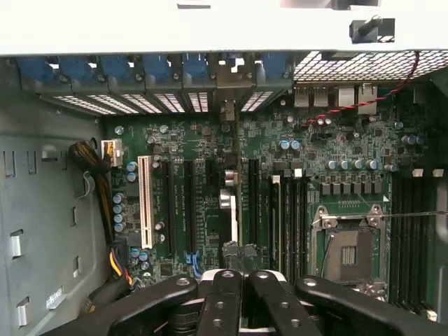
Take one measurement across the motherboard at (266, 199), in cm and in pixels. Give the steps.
Physical size ≈ 30.3 cm
Endpoints: (114, 202), (421, 196)
Size in pixels = √((421 − 114)² + (202 − 196)²) = 307 px
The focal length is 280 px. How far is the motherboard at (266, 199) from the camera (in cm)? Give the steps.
Distance from the camera = focal length × physical size ÷ size in pixels = 280 × 30.3 ÷ 307 = 27.6 cm
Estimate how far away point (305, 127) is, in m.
0.25
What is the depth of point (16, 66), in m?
0.15
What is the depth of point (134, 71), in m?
0.15
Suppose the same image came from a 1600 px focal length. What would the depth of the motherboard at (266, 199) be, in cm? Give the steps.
Distance from the camera = focal length × physical size ÷ size in pixels = 1600 × 30.3 ÷ 307 = 157.9 cm
